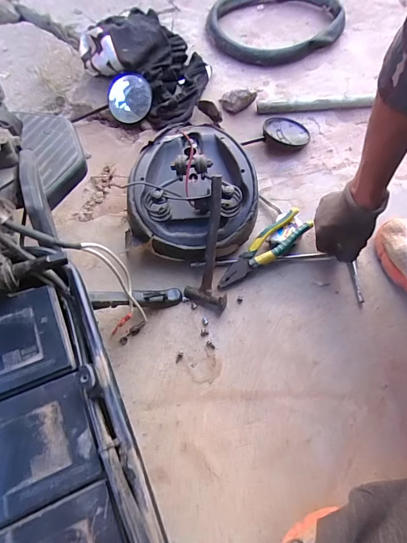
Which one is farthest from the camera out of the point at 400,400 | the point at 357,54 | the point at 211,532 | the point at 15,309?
the point at 357,54

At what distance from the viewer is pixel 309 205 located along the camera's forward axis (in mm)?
682

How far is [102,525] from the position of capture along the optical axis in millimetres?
300

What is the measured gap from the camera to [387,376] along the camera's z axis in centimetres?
54.5

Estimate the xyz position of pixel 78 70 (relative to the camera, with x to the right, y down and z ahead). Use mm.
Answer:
(-376, -604, 1027)

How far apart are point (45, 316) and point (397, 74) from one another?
458mm

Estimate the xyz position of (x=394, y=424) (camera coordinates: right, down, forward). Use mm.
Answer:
(278, 222, 517)

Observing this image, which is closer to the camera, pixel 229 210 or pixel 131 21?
pixel 229 210

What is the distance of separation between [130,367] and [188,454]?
154 millimetres

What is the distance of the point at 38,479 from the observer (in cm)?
30.7

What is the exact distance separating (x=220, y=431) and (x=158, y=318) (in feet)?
0.65

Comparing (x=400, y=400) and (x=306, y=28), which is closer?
(x=400, y=400)

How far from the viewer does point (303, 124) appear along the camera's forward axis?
0.77m

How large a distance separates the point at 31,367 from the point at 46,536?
13.9 cm

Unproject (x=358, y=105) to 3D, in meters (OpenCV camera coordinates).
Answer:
(0.343, -0.367, 0.763)

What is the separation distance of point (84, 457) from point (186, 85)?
0.76m

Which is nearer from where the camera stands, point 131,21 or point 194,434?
point 194,434

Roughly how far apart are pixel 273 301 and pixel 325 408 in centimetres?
18.0

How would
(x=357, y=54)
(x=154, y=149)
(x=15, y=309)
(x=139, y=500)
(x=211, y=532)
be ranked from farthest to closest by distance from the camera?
1. (x=357, y=54)
2. (x=154, y=149)
3. (x=211, y=532)
4. (x=15, y=309)
5. (x=139, y=500)

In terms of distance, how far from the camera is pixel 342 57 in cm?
82.9

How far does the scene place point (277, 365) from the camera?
55.6cm

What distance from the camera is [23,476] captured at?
12.09 inches

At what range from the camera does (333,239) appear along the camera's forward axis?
56.3cm
